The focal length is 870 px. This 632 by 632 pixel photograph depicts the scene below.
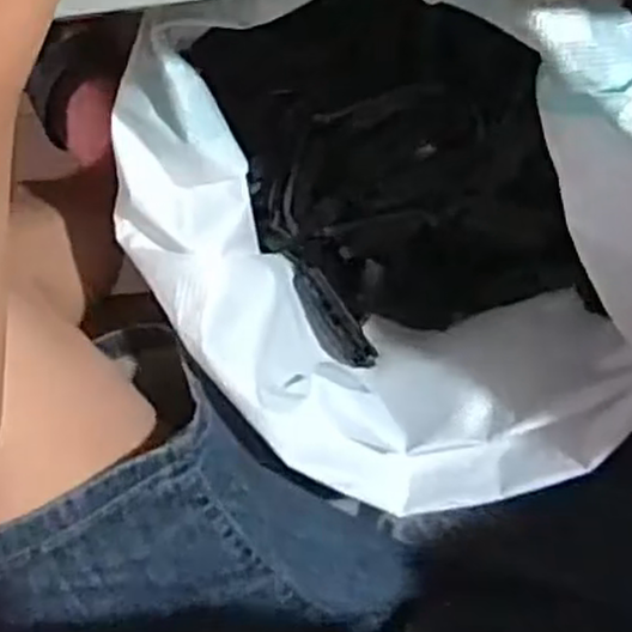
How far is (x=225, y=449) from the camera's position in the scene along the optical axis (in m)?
0.481

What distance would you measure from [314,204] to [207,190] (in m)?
0.089

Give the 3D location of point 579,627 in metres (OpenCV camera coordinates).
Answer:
(0.131, 0.151, 0.490)

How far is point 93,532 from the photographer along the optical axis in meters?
0.431

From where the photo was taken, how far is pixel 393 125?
0.500m

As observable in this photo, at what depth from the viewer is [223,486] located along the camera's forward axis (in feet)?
1.564

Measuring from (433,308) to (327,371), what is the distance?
0.079m

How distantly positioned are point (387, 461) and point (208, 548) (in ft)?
0.371

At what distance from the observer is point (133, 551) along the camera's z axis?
44.2 centimetres

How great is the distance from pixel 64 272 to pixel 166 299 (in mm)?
108

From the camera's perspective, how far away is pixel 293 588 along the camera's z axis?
1.624ft

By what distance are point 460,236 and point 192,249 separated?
172 millimetres

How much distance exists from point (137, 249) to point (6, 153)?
15.6 cm

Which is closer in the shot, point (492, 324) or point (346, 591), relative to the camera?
point (346, 591)

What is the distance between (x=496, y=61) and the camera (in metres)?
0.478

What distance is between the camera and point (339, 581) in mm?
517

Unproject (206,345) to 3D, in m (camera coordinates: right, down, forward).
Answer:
(-0.057, 0.013, 0.453)

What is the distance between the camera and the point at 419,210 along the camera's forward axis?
0.521 metres

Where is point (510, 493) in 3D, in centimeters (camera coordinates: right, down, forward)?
(10.1, 8.9, 49.7)
